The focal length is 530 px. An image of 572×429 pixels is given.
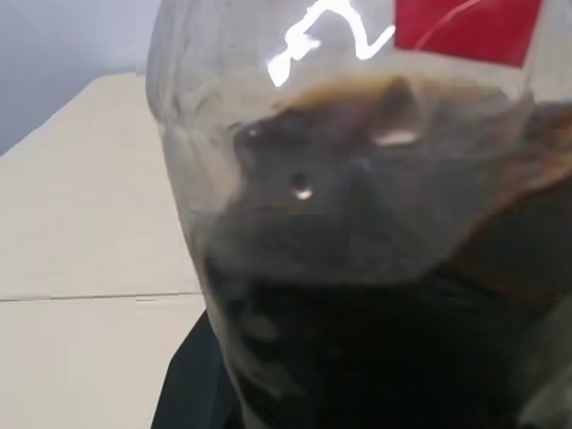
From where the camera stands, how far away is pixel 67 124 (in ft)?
1.853

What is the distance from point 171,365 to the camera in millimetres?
79

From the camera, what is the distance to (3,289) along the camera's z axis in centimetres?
33.0

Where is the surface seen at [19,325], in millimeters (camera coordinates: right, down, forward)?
(-146, 61, 296)

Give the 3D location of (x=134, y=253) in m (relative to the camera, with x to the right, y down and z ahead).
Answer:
(-0.094, 0.024, 0.333)

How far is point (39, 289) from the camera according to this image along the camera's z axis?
0.322 metres

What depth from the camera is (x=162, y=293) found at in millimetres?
294

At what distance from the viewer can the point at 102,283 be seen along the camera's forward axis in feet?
1.033

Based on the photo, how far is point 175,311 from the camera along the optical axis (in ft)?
0.918

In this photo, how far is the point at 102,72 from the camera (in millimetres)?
687

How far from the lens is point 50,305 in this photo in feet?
1.003
